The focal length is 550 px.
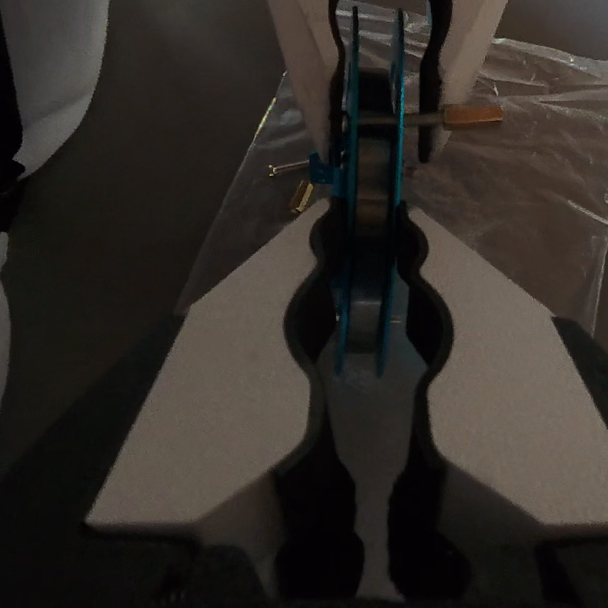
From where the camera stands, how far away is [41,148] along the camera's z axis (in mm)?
266

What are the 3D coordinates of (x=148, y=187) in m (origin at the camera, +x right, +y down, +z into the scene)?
(-0.071, -0.056, 0.267)

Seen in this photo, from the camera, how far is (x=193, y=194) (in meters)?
0.264

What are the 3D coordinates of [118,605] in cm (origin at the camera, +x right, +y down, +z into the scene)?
(-1.8, 3.0, 6.1)

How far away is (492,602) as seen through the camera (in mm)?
56

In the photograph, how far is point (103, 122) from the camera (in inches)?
11.11

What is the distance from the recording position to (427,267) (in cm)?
10.5

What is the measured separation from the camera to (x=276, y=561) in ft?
0.686

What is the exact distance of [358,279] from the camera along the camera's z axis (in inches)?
5.76

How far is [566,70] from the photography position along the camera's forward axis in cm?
27.0

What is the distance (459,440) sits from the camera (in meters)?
0.073
